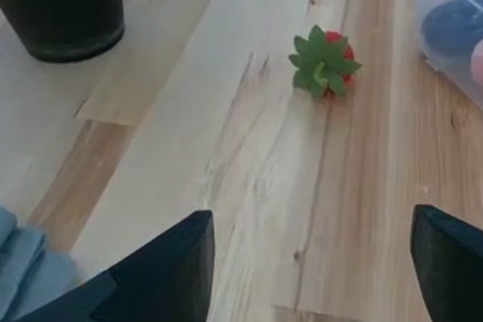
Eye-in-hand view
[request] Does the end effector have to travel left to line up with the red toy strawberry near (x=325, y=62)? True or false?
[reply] false
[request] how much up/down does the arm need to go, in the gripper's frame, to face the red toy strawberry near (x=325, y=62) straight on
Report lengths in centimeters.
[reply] up by 1.0 centimetres
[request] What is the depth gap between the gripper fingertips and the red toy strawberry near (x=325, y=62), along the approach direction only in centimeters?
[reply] roughly 16.1 centimetres
